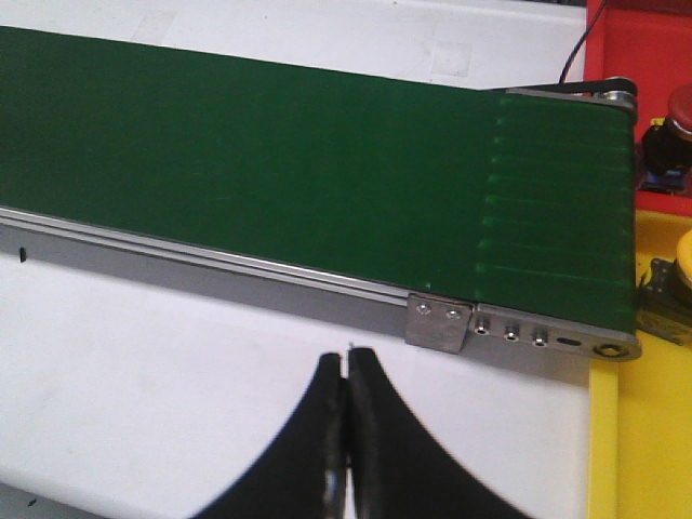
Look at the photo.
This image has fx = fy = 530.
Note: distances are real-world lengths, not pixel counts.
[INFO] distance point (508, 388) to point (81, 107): 32.8 cm
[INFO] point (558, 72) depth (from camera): 44.1 cm
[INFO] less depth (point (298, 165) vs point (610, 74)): Point (298, 165)
